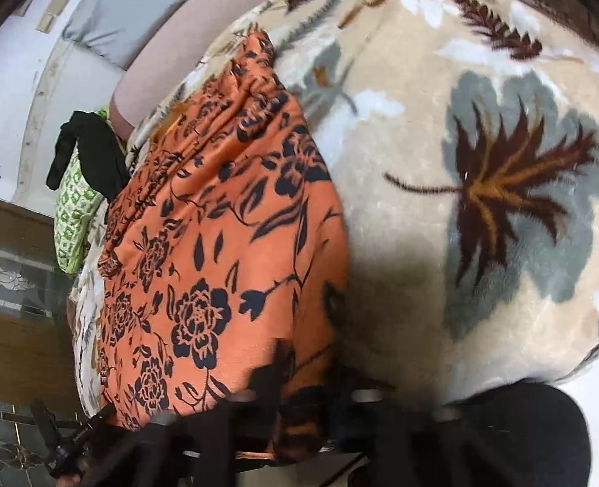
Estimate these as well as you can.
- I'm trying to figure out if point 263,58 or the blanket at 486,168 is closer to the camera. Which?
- Looking at point 263,58 and the blanket at 486,168, what sits nearer the lens is the blanket at 486,168.
